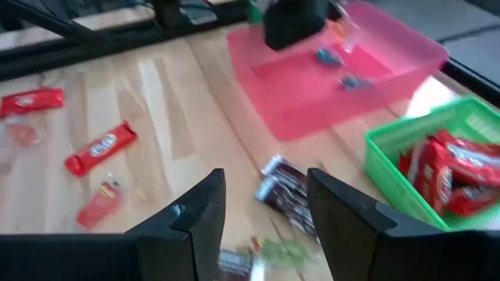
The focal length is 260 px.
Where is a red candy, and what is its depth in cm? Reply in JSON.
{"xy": [105, 202], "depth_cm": 27.2}
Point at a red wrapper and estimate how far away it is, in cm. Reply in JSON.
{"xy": [119, 137], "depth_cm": 32.7}
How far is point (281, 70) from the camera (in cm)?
42.2
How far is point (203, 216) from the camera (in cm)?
6.7
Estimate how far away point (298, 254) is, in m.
0.239
